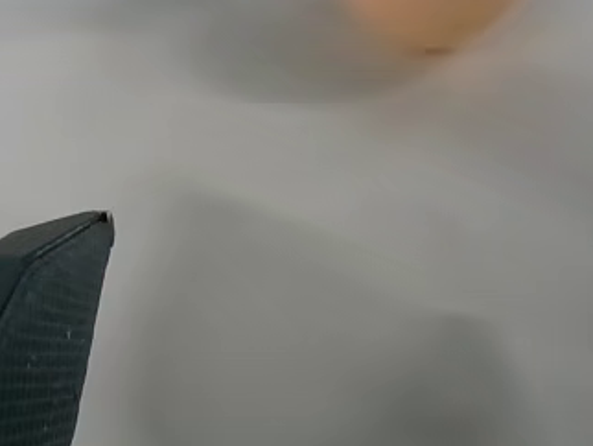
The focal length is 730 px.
From where this photo was taken, how far away is the spot at <352, 303>? A rough figure will do.

117 millimeters

what is distance of the spot at <197, 190> to the camera
A rough figure will do.

130 millimeters

Can you estimate how far the spot at <63, 360> is from the spot at <374, 292>? A rough figure will do.

52 millimeters

What's the distance to the spot at <279, 198> from the camera position? A rough figure will do.

130 millimeters

